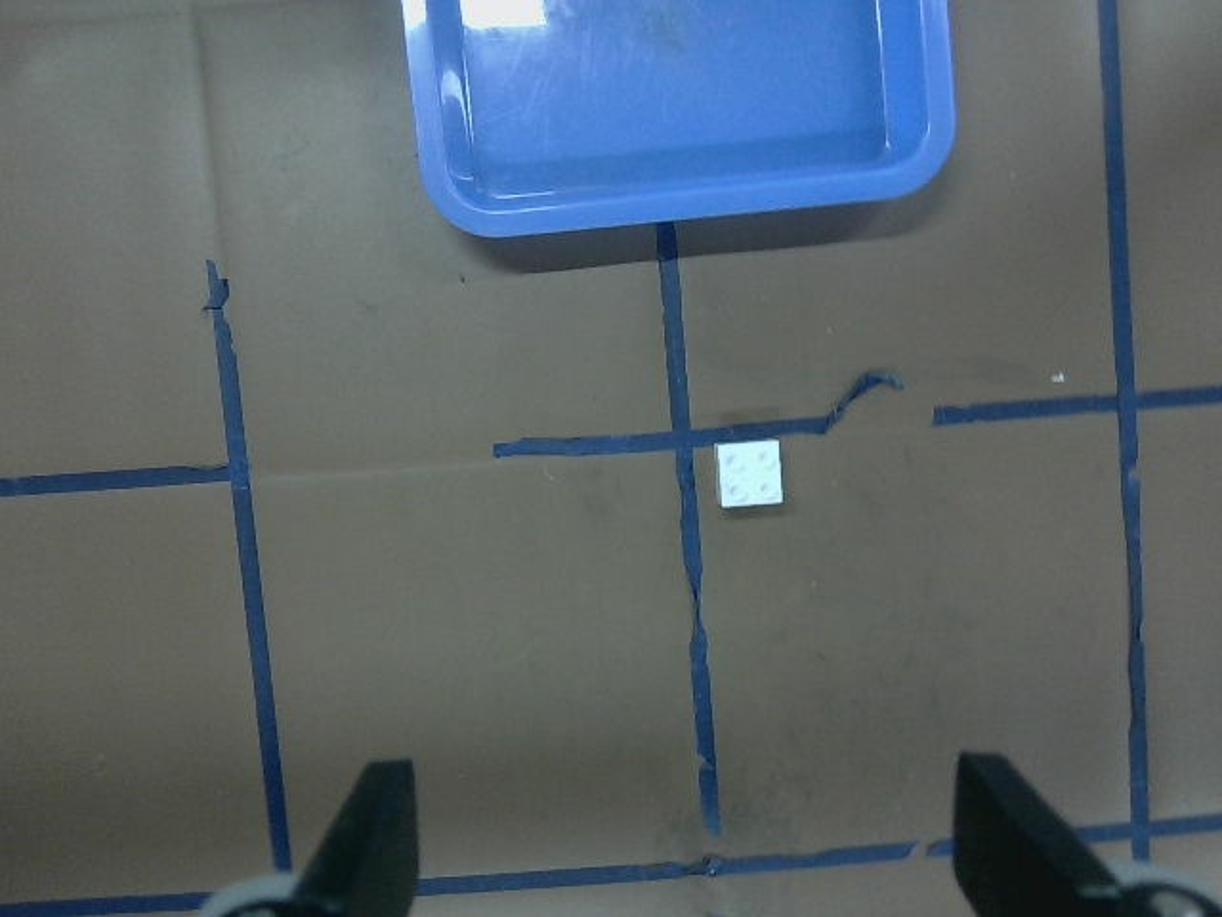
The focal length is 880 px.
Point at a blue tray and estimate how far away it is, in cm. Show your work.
Position in the image: (569, 113)
Opposite edges: (417, 118), (953, 118)
Size in the image = 953 - 417 = 536 px
Real size ≈ 26.4 cm
Depth = focal length × real size / size in the image = 880 × 26.4 / 536 = 43.3 cm
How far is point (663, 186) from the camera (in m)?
0.46
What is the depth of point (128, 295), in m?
0.47
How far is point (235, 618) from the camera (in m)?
0.48
